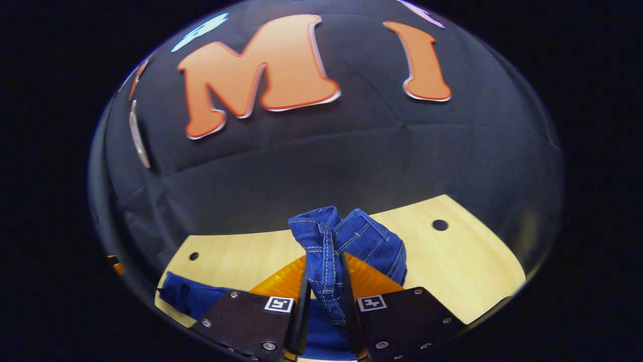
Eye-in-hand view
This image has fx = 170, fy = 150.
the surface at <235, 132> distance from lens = 0.305 m
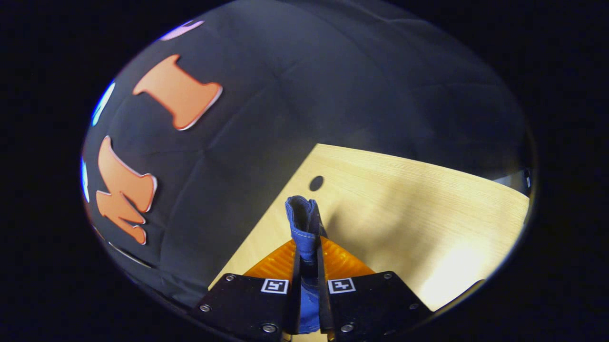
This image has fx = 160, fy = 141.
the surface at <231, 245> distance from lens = 0.510 m
